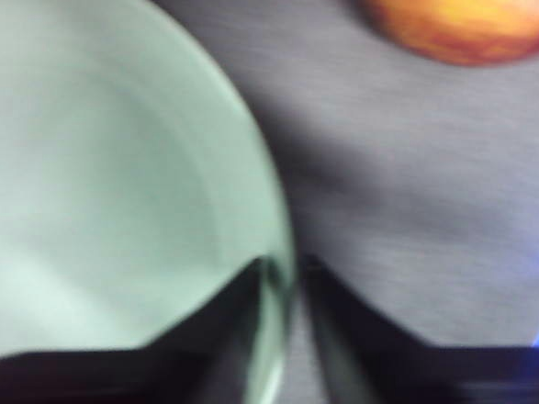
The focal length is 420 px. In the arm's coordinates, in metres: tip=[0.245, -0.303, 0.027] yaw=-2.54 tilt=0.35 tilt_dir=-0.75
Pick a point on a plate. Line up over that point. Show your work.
Plate: at (102, 193)
Where the gripper would land: (284, 268)
Gap right in the picture ≈ -0.068 m
Gap up in the picture ≈ 0.023 m
Picture right, in the arm's axes = (cos(yaw), sin(yaw)) = (cos(-2.54), sin(-2.54)) = (-0.824, -0.566)
Picture up, in the arm's axes = (-sin(yaw), cos(yaw)) = (0.566, -0.824)
Move = gap right · picture right + gap up · picture up = -0.068 · (-0.824, -0.566) + 0.023 · (0.566, -0.824) = (0.069, 0.020) m
Goal = tip + move = (0.245, -0.303) + (0.069, 0.020) = (0.314, -0.283) m
Distance to move = √(0.069² + 0.020²) = 0.072 m
Lined up already (within 0.02 m)? 0.072 ≥ 0.02, so no
